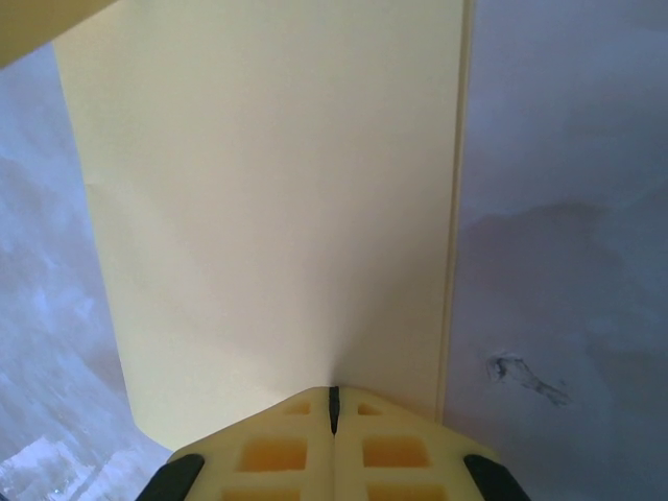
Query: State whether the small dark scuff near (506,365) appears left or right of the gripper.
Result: It's right for the small dark scuff near (506,365).
